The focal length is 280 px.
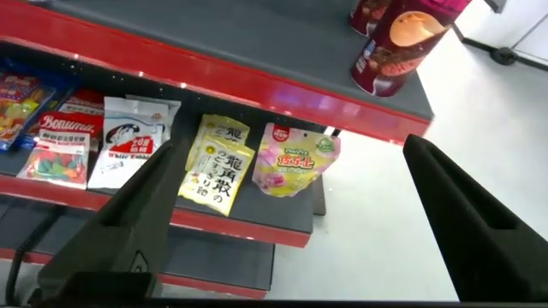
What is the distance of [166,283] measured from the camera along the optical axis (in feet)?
3.08

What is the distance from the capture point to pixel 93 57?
0.29m

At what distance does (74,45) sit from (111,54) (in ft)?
0.12

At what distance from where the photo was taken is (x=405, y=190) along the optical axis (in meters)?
1.58

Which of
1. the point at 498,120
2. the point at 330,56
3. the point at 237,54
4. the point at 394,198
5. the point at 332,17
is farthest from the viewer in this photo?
the point at 498,120

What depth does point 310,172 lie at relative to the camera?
65.6 cm

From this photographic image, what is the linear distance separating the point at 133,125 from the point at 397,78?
1.899 feet

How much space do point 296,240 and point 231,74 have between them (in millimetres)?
494

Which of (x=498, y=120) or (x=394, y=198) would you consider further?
(x=498, y=120)

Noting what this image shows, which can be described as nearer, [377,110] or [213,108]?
[377,110]

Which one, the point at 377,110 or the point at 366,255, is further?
the point at 366,255

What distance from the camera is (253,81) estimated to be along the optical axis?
0.31 m

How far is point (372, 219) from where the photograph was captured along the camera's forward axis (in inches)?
55.24

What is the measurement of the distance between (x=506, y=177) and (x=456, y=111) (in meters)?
0.58

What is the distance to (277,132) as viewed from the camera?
0.58 meters

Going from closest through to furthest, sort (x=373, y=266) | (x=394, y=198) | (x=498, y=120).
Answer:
1. (x=373, y=266)
2. (x=394, y=198)
3. (x=498, y=120)

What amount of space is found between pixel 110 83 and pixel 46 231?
0.54 meters

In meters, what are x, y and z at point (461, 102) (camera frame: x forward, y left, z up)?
(2.285, -1.501, 0.436)

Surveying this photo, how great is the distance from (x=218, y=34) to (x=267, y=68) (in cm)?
7.5

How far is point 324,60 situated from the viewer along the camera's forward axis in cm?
35.9

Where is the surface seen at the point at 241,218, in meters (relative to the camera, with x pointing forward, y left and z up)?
(0.657, 0.077, -0.146)

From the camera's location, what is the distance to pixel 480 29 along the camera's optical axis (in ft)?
9.92

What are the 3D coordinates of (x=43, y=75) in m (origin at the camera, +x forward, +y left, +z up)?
(0.689, 0.570, 0.198)
